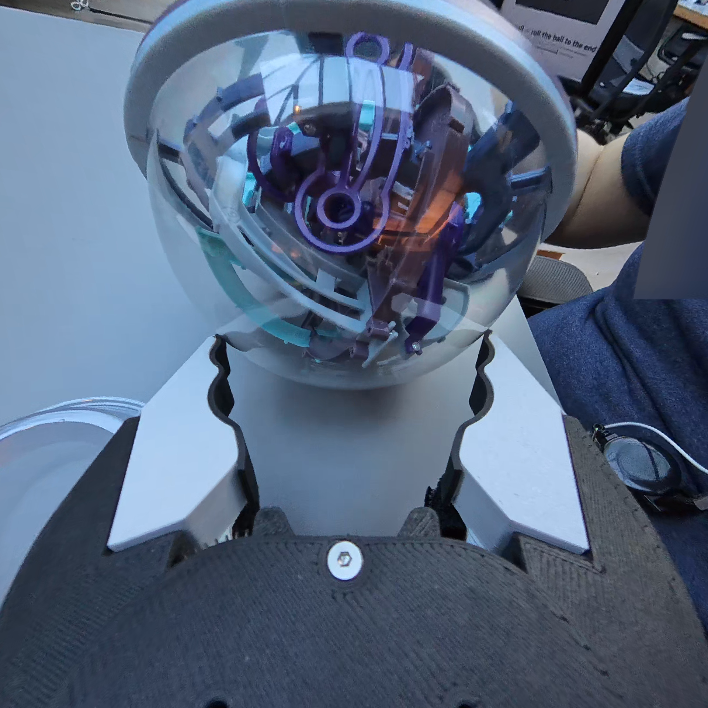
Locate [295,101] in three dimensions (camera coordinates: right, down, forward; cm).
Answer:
(-1.4, -6.2, 7.2)

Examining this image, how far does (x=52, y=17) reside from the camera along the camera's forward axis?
0.389 metres

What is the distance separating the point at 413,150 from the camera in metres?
0.077

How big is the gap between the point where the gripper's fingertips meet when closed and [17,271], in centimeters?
22.3

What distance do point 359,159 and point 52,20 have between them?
63.1 centimetres

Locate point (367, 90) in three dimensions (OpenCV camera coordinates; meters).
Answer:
(0.003, -0.062, 0.070)

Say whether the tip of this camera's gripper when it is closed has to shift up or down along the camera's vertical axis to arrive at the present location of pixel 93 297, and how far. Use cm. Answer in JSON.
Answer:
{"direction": "up", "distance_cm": 2.2}

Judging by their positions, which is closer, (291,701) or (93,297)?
(291,701)

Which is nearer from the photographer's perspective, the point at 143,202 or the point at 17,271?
the point at 17,271

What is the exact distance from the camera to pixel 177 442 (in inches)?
3.00

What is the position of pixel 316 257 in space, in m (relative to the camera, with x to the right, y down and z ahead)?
(-0.011, -0.028, 0.086)

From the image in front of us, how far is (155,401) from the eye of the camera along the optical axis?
8.9 cm

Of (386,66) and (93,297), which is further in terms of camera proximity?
(93,297)

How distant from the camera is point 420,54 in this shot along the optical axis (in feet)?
0.215

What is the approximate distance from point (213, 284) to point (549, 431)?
4.26 inches

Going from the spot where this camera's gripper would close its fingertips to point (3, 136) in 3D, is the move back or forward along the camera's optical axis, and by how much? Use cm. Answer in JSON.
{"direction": "forward", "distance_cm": 10.3}

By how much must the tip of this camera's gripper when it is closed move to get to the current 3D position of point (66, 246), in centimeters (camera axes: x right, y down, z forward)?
(-20.0, -6.1, 5.5)

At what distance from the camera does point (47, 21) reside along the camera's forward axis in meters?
0.381

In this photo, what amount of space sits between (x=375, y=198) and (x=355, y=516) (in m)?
0.142

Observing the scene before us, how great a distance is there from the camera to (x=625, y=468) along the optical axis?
0.162 metres

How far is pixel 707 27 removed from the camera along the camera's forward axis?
4.951 ft

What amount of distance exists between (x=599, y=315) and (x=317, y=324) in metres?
0.236

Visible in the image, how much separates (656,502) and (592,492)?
144mm

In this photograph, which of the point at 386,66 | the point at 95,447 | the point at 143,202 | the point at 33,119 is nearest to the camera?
the point at 386,66

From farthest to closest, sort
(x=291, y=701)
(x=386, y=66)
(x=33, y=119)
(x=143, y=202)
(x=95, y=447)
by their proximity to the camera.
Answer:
(x=33, y=119) > (x=143, y=202) > (x=95, y=447) > (x=386, y=66) > (x=291, y=701)

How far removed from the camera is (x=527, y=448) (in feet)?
0.242
